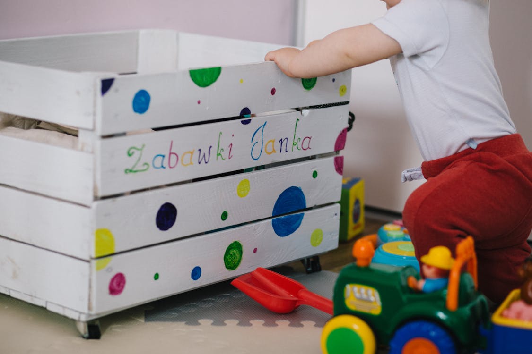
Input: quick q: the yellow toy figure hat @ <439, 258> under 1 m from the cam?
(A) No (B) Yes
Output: A
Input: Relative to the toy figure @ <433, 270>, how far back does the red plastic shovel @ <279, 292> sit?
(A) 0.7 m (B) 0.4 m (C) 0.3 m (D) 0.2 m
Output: C
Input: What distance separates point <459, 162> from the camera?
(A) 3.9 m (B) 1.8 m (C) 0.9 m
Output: B
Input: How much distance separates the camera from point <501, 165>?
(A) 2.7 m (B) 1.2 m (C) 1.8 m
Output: C
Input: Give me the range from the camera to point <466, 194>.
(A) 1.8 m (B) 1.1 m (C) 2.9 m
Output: A
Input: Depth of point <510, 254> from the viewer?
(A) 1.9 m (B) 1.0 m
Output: A
